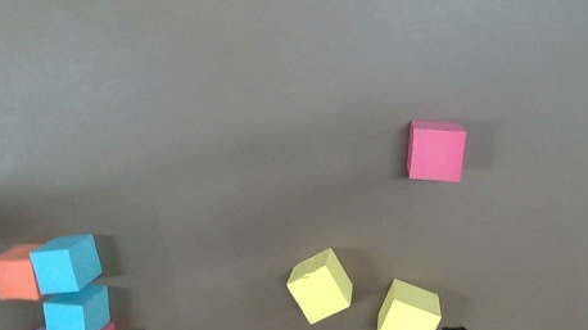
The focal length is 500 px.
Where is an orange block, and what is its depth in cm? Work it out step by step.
Location: (13, 275)
Opposite edges: (14, 247), (15, 298)
Apparent span = √((15 − 14)² + (298 − 247)²) = 51 px
True span ≈ 7.1 cm
Distance from the camera = focal length × true span ÷ apparent span = 500 × 7.1 ÷ 51 = 69.6 cm
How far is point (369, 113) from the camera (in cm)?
62.8
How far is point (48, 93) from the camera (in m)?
0.678
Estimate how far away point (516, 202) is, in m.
0.630
